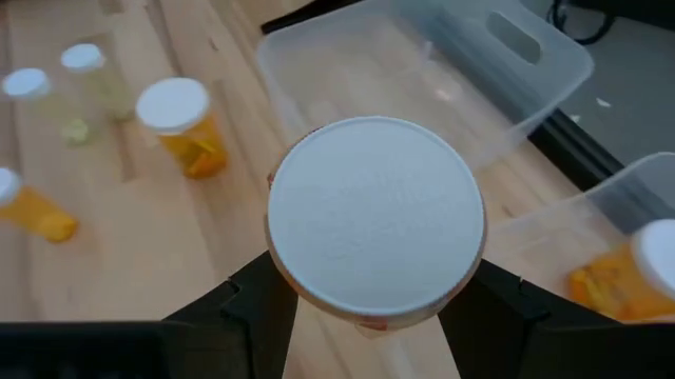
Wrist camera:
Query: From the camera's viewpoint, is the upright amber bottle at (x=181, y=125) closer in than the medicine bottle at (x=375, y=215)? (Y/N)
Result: N
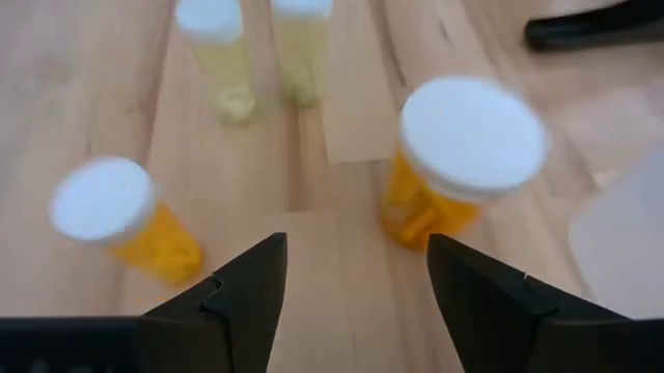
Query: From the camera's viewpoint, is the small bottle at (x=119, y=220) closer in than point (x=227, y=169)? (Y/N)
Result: Y
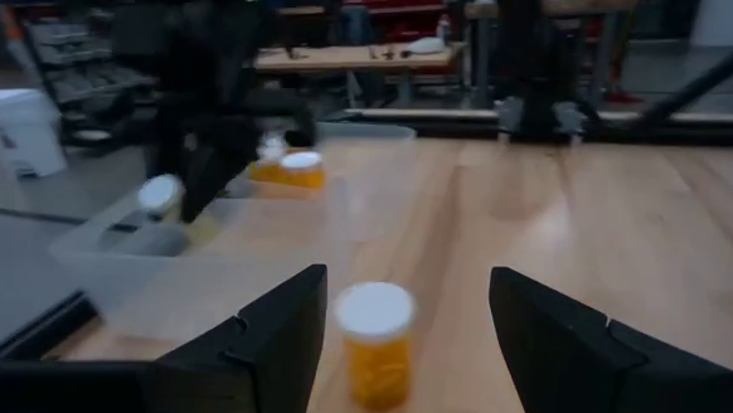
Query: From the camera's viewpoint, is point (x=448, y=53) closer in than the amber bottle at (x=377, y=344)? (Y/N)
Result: N
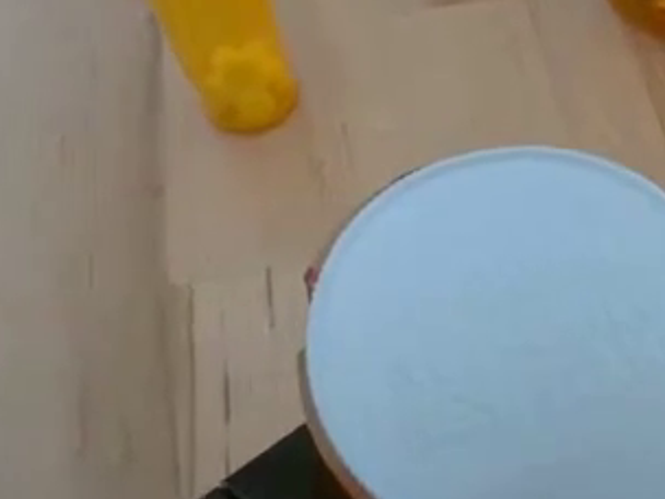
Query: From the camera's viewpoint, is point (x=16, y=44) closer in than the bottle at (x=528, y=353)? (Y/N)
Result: N
